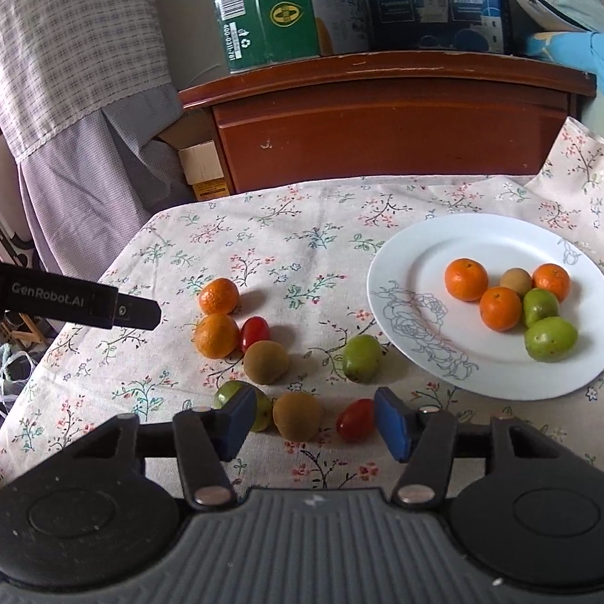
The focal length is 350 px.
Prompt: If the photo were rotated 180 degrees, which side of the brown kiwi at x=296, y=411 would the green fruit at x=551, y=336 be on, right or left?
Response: Left

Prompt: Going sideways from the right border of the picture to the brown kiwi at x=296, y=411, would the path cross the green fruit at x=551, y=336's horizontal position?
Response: Yes

